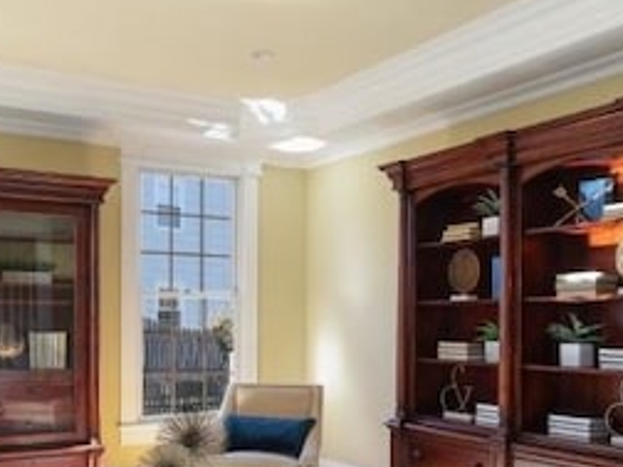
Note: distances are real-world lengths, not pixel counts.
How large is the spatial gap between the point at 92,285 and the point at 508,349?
2.60 metres

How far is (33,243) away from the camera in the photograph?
5.07 metres

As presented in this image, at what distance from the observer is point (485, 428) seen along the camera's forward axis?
4282mm

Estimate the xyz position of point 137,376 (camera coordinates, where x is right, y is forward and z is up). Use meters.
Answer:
(-1.25, 5.74, -1.03)

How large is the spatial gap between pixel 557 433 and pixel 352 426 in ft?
7.08

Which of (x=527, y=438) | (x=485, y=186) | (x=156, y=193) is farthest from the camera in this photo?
(x=156, y=193)

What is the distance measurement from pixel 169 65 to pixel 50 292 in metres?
1.59

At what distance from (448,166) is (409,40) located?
727 mm

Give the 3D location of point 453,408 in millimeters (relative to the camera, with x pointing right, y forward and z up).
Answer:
(873, 5002, -1090)

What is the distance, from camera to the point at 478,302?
4.79 meters

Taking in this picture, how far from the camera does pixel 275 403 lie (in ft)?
16.3

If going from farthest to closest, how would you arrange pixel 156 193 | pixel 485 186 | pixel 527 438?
pixel 156 193 → pixel 485 186 → pixel 527 438

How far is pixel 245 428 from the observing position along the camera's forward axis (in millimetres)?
4774

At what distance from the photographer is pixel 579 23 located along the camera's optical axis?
4020mm

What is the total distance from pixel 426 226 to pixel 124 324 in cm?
223

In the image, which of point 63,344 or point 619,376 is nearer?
point 619,376

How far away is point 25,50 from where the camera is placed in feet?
15.5

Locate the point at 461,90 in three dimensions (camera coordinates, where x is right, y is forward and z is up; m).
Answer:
(0.84, 4.78, 0.79)

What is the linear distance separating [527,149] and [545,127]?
0.15 m

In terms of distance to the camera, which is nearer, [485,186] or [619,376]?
[619,376]

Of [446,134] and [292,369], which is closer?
[446,134]

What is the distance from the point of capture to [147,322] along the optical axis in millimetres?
5847

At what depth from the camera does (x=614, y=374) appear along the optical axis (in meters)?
3.97
